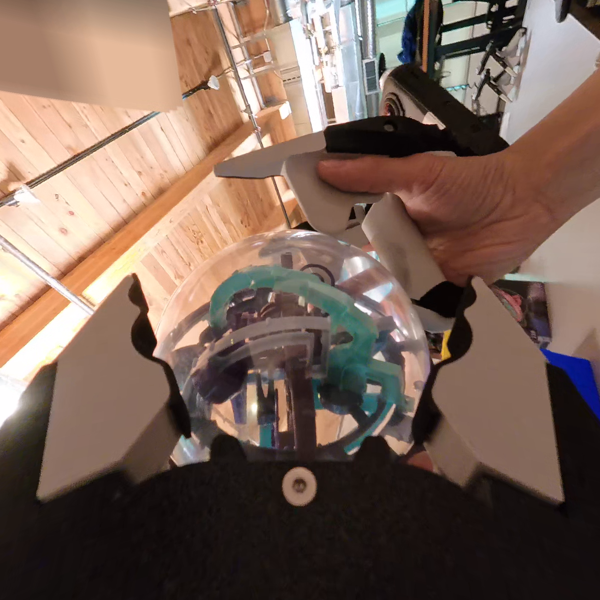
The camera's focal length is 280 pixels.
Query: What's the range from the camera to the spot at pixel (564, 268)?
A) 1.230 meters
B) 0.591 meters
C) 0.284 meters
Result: B)
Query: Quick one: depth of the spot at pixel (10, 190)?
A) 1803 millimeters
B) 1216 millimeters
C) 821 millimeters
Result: A)
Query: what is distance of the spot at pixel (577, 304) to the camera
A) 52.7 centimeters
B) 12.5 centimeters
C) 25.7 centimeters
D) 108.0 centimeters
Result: A)
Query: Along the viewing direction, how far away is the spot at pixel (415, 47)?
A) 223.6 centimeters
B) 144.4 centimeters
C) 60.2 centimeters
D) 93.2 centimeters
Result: A)
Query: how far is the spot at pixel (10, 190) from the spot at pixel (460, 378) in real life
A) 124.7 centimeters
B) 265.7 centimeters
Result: B)
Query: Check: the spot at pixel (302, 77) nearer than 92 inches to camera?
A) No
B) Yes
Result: A)
